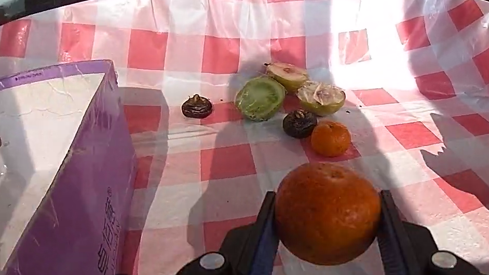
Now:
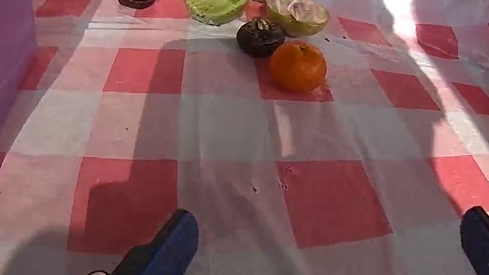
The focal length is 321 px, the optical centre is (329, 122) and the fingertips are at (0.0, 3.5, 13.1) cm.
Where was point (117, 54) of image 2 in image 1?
[200, 154]
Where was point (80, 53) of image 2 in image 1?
[171, 158]
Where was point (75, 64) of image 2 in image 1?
[170, 166]
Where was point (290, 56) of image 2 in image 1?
[323, 134]
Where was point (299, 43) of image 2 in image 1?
[328, 123]
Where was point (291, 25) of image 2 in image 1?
[319, 109]
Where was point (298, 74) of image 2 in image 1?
[331, 144]
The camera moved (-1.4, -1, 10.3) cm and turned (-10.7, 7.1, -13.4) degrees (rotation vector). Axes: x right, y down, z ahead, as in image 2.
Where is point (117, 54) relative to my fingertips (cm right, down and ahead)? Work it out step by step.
Same point in image 1: (200, 154)
Lens distortion: too large to triangulate
Depth by eye ≈ 20.3 cm
Right of the camera ≈ -16.3 cm
Down from the camera ≈ -5.3 cm
Offset = (right, down, depth) - fingertips = (-16.3, -5.3, 20.3) - (0.0, 3.5, 13.1) = (-16.3, -8.8, 7.2) cm
Between the fingers? no
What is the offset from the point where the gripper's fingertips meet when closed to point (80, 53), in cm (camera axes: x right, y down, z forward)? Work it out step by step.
Same point in image 1: (171, 158)
Lens distortion: too large to triangulate
Depth by eye ≈ 18.8 cm
Right of the camera ≈ -19.2 cm
Down from the camera ≈ -5.3 cm
Offset = (right, down, depth) - fingertips = (-19.2, -5.3, 18.8) - (0.0, 3.5, 13.1) = (-19.2, -8.8, 5.7) cm
Between the fingers? no
